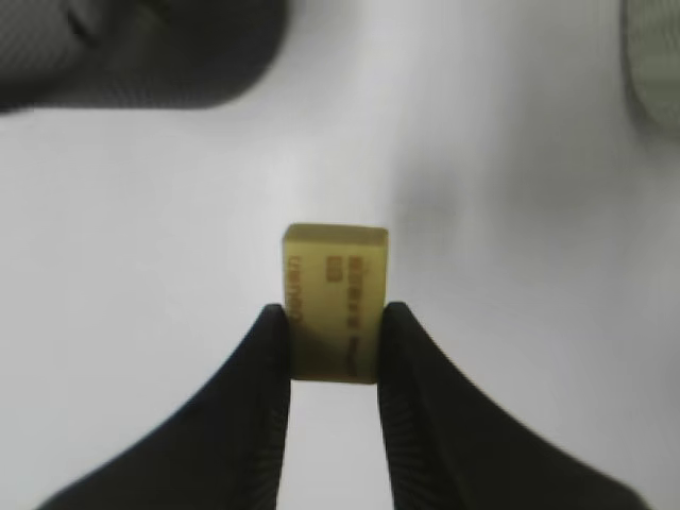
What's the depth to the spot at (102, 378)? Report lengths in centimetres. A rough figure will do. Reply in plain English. The spot at (102, 378) sits about 22 centimeters away.
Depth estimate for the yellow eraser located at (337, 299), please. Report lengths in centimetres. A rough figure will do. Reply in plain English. Somewhere near 11 centimeters.
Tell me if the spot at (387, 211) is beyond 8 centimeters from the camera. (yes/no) yes
